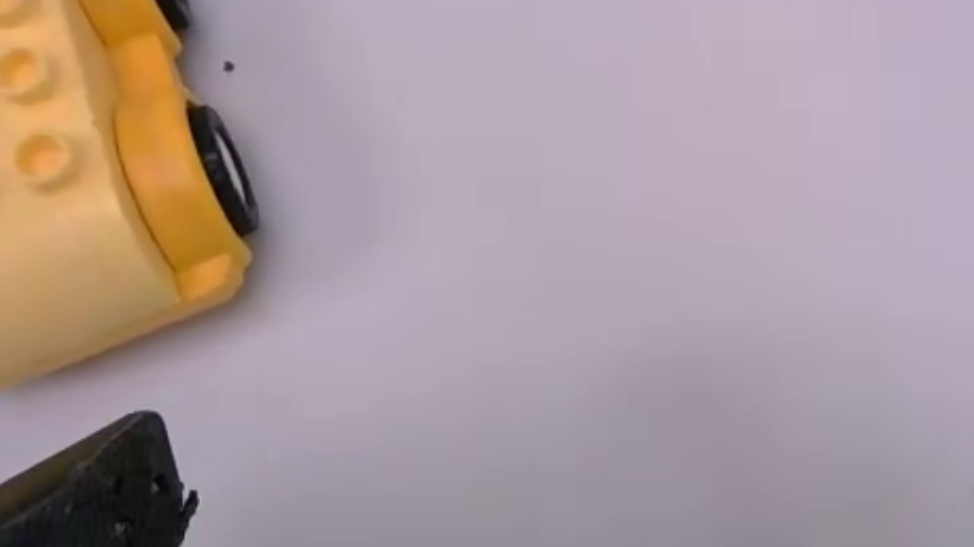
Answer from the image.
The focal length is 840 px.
In its own frame, the gripper should go toward the black wheel at pixel [219, 153] by 0.065 m to the left and 0.007 m up.
Along where the gripper points, the separation between its tips and the black wheel at pixel [219, 153] is 0.064 m.
